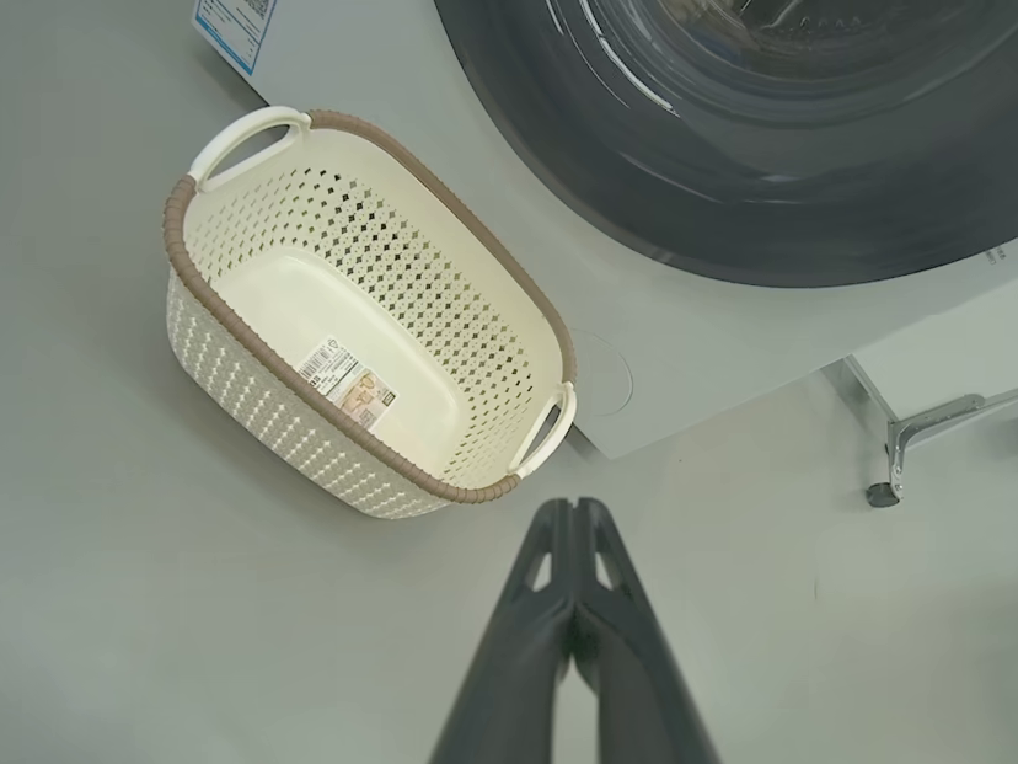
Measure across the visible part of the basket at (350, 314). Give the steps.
Actual size: about 28.8 cm
Opposite edges: (196, 160), (518, 482)
Size in the image = sqrt((518 - 196)^2 + (482 - 160)^2) = 455 px
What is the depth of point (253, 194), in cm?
43.7
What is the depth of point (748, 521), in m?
0.880
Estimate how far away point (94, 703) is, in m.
0.346
